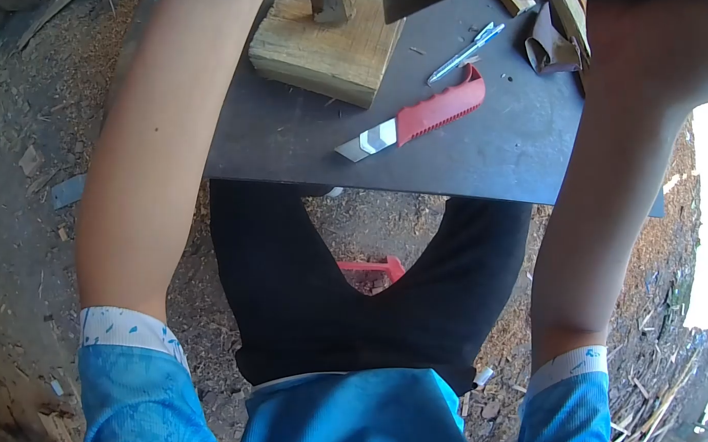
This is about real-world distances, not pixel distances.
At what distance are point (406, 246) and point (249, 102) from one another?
2.717 feet

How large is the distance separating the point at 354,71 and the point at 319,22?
0.054 metres

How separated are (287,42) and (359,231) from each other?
79.8cm

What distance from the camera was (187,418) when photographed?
0.524ft

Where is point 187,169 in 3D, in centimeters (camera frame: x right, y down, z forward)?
(-9.1, -2.8, 15.4)

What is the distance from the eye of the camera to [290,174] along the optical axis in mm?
255

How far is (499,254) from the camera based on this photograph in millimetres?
402

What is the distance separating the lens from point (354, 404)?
0.292 meters

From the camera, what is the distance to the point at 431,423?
0.252 meters

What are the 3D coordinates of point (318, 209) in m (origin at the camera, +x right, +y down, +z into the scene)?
(-0.106, -0.034, 0.952)

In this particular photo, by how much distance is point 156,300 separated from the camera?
187mm

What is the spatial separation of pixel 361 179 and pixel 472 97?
0.435 ft

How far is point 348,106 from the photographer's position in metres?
0.261

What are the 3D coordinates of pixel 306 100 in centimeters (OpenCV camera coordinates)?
(-4.0, -10.4, 25.7)

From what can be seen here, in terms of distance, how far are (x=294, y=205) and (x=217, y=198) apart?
0.394 ft

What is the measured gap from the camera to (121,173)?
122 mm

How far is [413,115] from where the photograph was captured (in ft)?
0.823
